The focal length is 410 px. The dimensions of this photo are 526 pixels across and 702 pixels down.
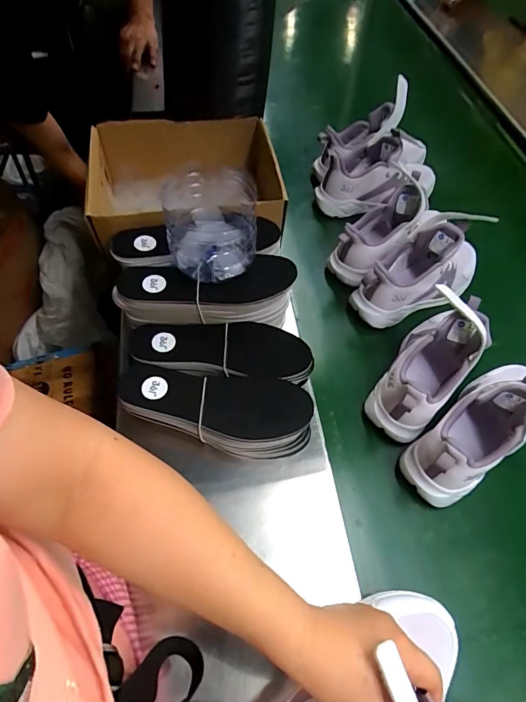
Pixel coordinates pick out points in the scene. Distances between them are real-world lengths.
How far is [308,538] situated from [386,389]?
194 millimetres

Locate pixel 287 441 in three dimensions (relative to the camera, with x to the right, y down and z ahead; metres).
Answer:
(0.025, 0.095, 0.430)

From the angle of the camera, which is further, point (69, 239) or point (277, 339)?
point (69, 239)

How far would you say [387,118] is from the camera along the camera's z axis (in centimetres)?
70.3

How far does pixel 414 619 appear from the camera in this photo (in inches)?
13.57

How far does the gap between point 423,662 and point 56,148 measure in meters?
1.203

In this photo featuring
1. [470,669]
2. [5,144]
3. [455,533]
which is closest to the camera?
[470,669]

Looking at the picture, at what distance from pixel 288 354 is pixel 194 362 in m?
0.108

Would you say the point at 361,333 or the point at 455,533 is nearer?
the point at 455,533

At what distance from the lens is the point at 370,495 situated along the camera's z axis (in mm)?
476

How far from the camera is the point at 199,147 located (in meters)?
0.650

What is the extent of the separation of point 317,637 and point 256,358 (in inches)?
10.81

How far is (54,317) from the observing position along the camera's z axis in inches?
47.09

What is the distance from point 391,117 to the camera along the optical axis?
69.2 centimetres

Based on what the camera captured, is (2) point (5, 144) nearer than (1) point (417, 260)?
No

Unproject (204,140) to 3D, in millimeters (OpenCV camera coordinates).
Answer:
(-93, -331, 641)

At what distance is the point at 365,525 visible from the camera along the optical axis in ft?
1.506

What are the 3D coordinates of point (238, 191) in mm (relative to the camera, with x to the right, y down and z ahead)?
(-43, -278, 711)

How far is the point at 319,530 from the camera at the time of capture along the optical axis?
0.452 meters

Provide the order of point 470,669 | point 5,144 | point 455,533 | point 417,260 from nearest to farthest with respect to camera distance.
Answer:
point 470,669, point 455,533, point 417,260, point 5,144

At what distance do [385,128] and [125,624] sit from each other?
0.778 m

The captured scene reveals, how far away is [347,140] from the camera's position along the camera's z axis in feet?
2.424

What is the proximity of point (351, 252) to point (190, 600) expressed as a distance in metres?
0.490
